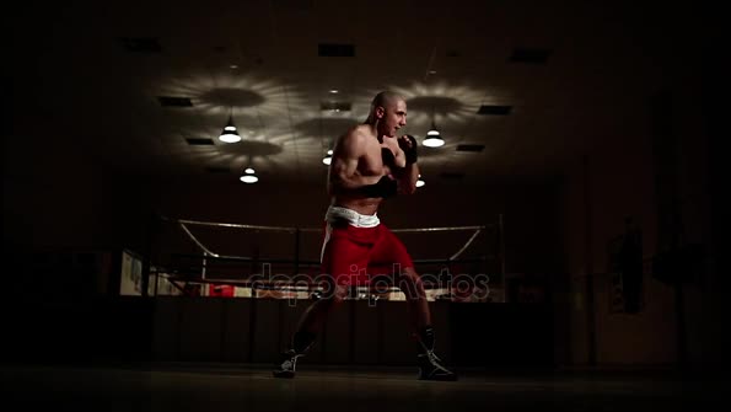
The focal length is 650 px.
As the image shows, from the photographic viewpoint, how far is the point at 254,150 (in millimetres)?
10437

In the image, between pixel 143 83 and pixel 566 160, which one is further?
pixel 566 160

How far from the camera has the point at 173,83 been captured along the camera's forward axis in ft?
25.6

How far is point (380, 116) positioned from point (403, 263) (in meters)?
0.70

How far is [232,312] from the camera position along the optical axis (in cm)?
545

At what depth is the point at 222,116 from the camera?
886 cm

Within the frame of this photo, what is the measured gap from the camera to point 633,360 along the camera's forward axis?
27.7 feet

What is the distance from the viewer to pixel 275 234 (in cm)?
1222

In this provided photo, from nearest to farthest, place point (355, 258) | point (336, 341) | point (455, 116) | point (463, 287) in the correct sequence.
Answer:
point (355, 258) < point (336, 341) < point (463, 287) < point (455, 116)

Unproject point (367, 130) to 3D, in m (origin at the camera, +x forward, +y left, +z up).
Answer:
(3.08, -0.01, 0.35)

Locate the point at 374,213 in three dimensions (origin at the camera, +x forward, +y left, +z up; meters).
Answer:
(3.07, -0.04, -0.03)

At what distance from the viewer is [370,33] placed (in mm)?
6466

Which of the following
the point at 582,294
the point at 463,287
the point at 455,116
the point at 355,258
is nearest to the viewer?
the point at 355,258

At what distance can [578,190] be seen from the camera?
11.0 metres

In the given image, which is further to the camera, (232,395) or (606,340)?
(606,340)

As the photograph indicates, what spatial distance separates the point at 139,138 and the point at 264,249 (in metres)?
3.18

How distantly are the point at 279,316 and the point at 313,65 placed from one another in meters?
3.06

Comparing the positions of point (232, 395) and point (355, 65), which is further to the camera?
point (355, 65)

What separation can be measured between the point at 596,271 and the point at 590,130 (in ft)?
7.35

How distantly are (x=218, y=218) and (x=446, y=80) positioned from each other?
6.26 meters

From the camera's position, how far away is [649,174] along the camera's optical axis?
26.9 ft

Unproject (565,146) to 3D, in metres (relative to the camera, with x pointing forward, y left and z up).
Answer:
(10.06, -3.08, 0.91)

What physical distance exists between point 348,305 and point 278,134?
475cm
